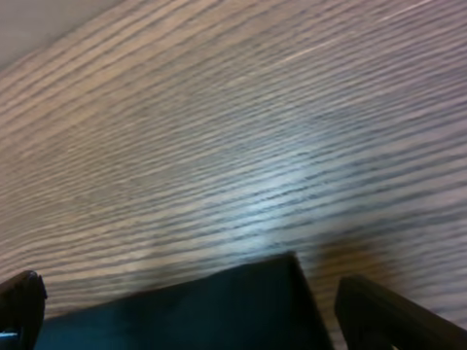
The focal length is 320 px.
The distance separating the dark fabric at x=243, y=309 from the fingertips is 5.1cm.
